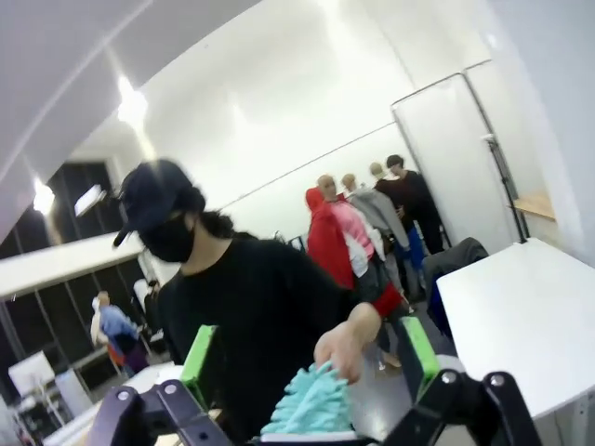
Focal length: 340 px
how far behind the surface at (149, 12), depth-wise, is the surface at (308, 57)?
4.42 metres
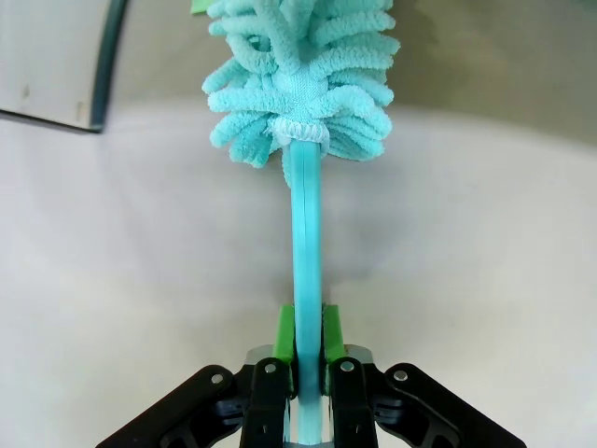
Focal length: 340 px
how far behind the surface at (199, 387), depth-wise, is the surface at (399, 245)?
0.08 metres
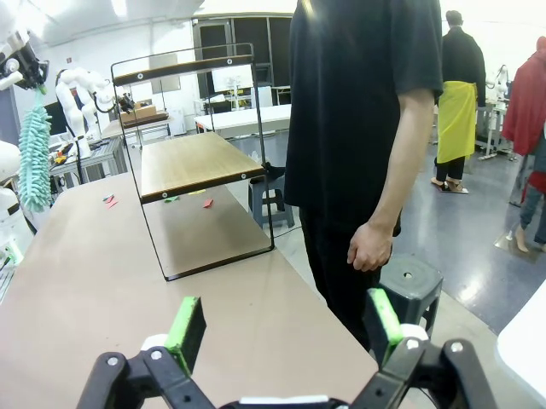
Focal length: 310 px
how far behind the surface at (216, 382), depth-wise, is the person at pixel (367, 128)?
0.21 metres
